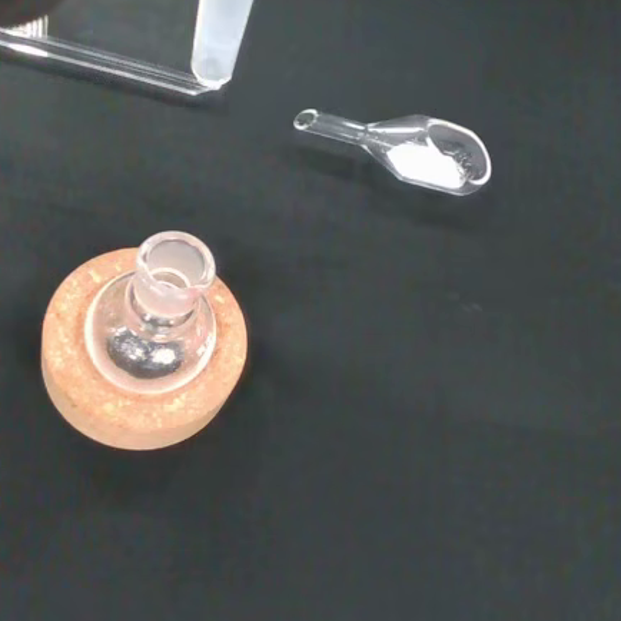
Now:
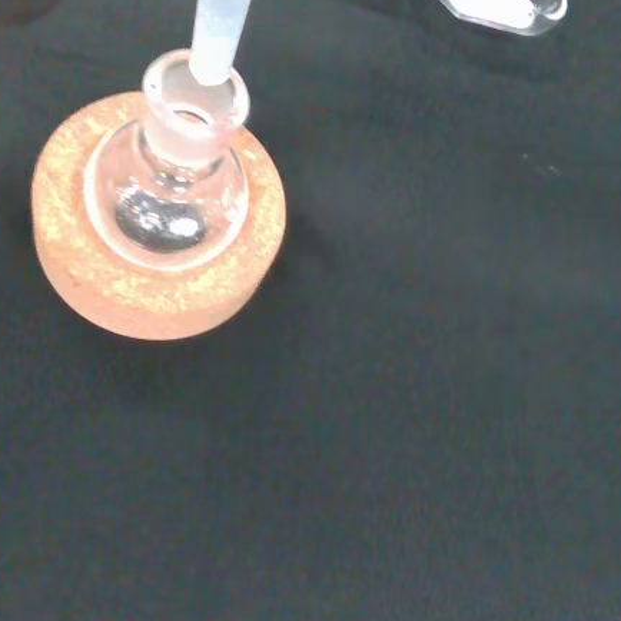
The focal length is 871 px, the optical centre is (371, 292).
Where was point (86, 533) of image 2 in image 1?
[70, 614]
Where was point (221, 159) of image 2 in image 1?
[192, 311]
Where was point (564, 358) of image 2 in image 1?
[483, 469]
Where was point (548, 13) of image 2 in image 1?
[475, 179]
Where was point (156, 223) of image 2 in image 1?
[140, 356]
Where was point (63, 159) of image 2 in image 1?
[69, 303]
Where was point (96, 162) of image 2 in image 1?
[95, 306]
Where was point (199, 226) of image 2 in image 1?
[175, 358]
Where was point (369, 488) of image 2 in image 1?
[311, 580]
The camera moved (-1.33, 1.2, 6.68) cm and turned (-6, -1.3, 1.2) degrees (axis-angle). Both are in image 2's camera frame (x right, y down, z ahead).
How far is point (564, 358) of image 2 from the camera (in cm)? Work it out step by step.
Match in image 1: (483, 469)
Lens distortion: small
With the camera's turn undone = (483, 469) rotated by (6, 1.3, -1.2) degrees = (504, 374)
Shift in x = 504 − 564 = -60 px
Pixels from centre = 504 − 371 = 133 px
Depth = (focal length × move right − pixels from centre × move ahead) / shift = (871 × (-1.33) − 133 × 6.68) / (-60) = (-1158.43 − 888.44) / (-60) = -2046.87 / (-60) = 34.1 cm
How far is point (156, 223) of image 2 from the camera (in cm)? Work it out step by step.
Match in image 1: (140, 356)
Lens distortion: small
With the camera's turn undone = (140, 356) rotated by (6, 1.3, -1.2) degrees = (162, 269)
Shift in y = 269 − 223 = 46 px
Pixels from centre = 269 − 292 = -23 px
Depth = (focal length × move down − pixels from centre × move ahead) / shift = (871 × 1.2 − (-23) × 6.68) / 46 = (1045.2 − (-153.64)) / 46 = 1198.84 / 46 = 26.1 cm
